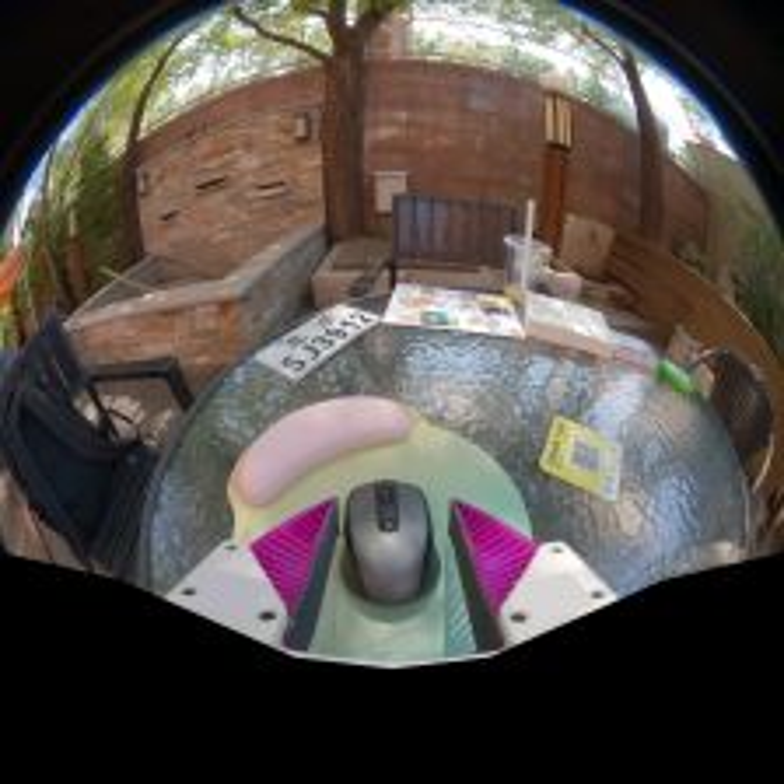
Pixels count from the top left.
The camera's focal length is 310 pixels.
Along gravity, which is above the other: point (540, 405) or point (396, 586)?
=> Point (396, 586) is higher.
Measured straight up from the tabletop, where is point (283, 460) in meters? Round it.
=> It's 0.02 m up.
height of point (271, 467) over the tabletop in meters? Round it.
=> It's 0.02 m up.
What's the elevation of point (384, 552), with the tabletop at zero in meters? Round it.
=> It's 0.04 m up.
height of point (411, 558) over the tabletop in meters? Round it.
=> It's 0.04 m up.
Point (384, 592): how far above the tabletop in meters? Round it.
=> Its height is 0.03 m.
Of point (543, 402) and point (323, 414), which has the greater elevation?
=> Point (323, 414) is higher.
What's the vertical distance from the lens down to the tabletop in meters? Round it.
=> It's 0.21 m up.
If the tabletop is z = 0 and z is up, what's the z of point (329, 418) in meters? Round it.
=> It's 0.03 m up.
